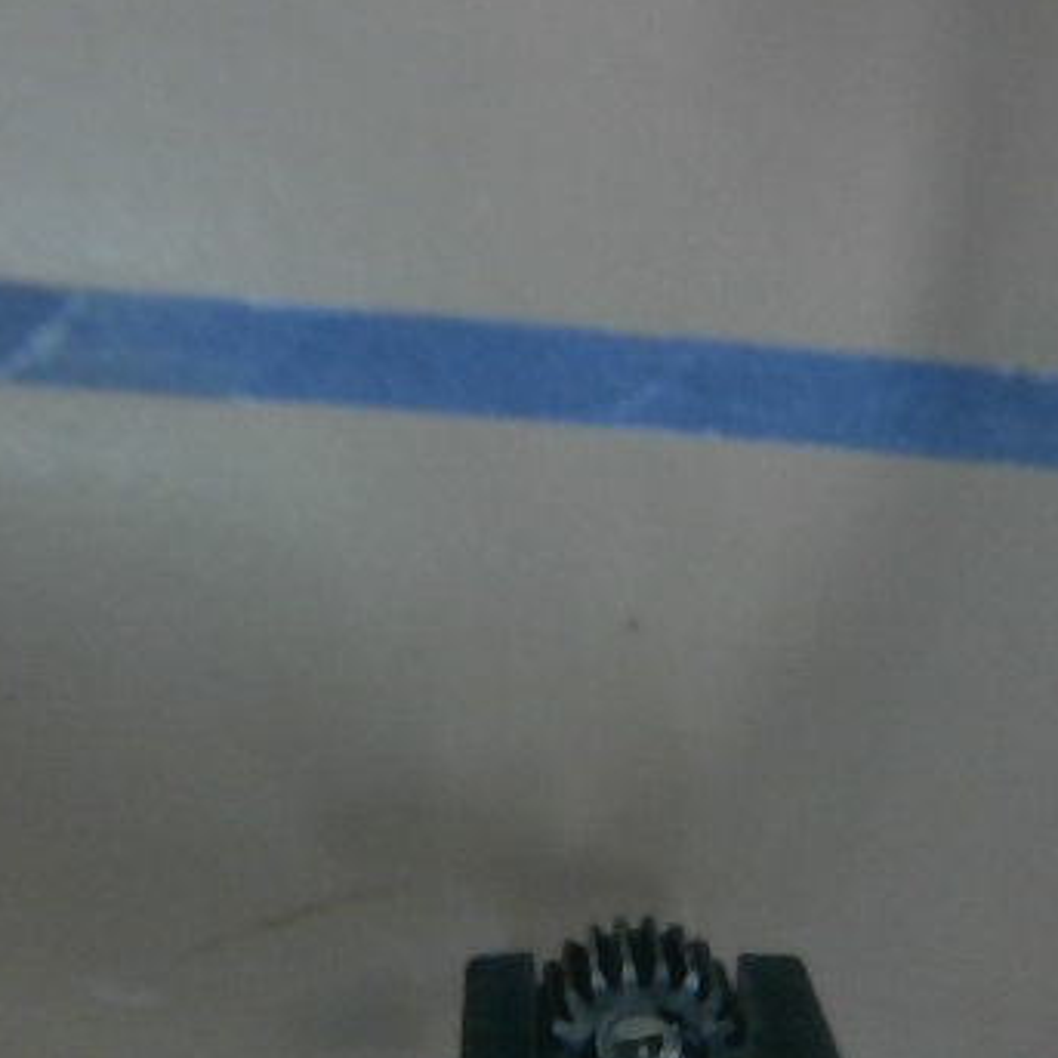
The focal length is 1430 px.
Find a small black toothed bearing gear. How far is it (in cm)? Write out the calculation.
Position in the image: (643, 1022)
Edge pixels: (544, 1034), (741, 1034)
Apparent size = 741 - 544 = 197 px
Real size ≈ 2.0 cm
Distance from the camera = focal length * real size / apparent size = 1430 * 2.0 / 197 = 14.5 cm
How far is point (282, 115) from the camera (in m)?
0.173
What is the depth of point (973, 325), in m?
0.178
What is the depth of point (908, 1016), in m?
0.199
